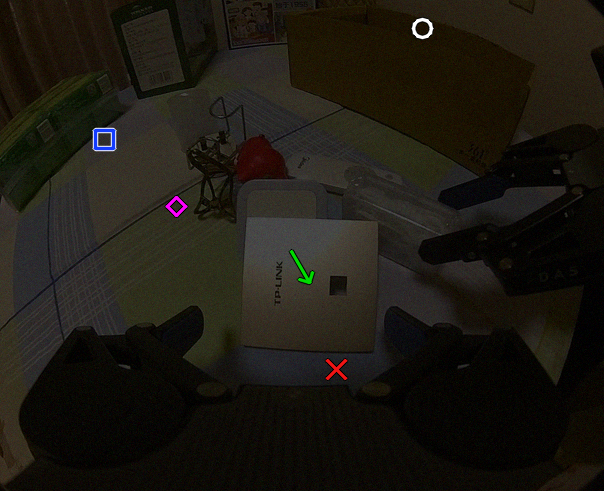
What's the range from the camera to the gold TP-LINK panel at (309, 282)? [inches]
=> It's about 7.1 inches away.
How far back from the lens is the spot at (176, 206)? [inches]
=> I'd estimate 10.6 inches.
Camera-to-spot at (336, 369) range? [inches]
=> Its depth is about 6.8 inches.
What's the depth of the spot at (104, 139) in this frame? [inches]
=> The depth is 14.5 inches.
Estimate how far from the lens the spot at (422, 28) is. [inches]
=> Approximately 14.0 inches.
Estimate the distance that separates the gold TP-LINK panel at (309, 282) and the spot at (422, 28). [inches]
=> 19.2 inches or so.
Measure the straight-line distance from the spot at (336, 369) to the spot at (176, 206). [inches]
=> 8.5 inches
